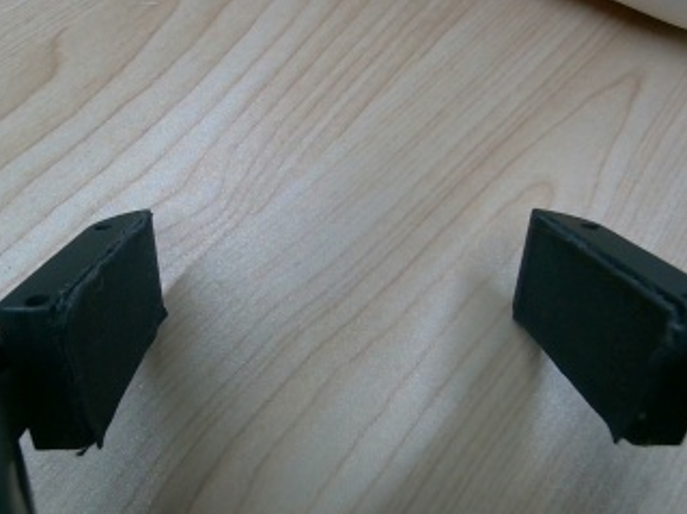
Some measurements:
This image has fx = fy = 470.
As far as I can tell, point (438, 140) is 14.6cm from the camera.
The range from the camera to point (651, 308) is 7.6cm.
Measured from the camera, point (543, 480) is 11.3cm away.
In camera coordinates, point (627, 489) has a depth of 11.4cm.
